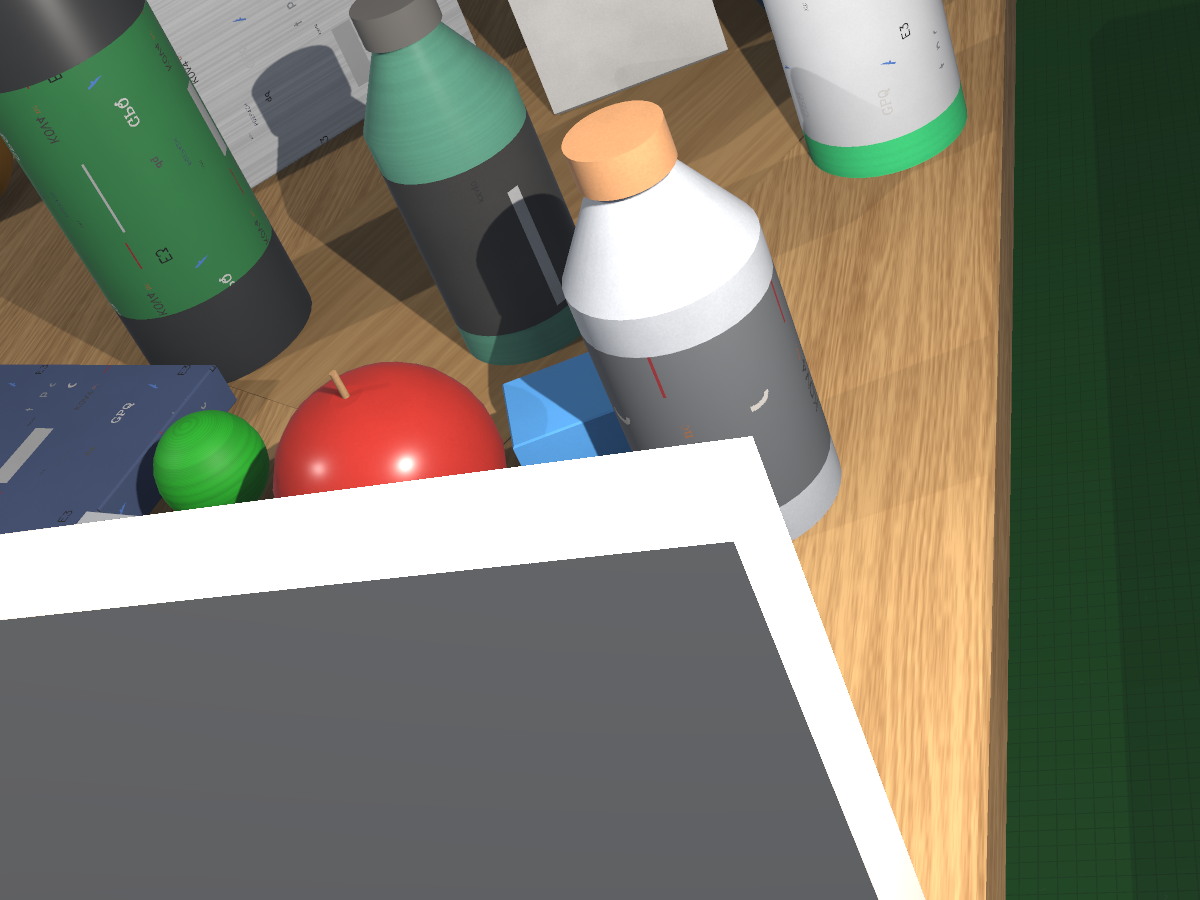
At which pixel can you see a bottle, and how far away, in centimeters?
[468, 180], 59.4 centimeters

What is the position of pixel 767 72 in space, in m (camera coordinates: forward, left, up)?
(0.753, -0.076, 0.171)

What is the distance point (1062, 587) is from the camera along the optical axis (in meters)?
1.662

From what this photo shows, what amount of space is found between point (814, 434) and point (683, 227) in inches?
3.47

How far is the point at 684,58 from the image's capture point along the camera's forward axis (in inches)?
30.68

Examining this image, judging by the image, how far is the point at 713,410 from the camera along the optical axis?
1.595ft

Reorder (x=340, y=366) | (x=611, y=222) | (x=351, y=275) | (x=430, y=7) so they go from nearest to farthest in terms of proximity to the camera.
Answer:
(x=611, y=222) < (x=430, y=7) < (x=340, y=366) < (x=351, y=275)

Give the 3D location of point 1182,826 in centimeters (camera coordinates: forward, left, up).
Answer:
(142.2, -49.9, -32.3)

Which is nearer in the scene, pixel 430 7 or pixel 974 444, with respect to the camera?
pixel 974 444

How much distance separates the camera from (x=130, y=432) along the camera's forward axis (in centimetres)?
66.7

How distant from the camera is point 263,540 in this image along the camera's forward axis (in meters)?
0.246

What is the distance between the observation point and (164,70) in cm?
64.8

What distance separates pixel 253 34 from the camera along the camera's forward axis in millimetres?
813

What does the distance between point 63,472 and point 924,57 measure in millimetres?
374

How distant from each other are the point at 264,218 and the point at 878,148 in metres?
0.259

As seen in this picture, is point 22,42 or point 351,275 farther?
point 351,275

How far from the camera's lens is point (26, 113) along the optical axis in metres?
0.628

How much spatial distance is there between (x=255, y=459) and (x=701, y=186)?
228 mm
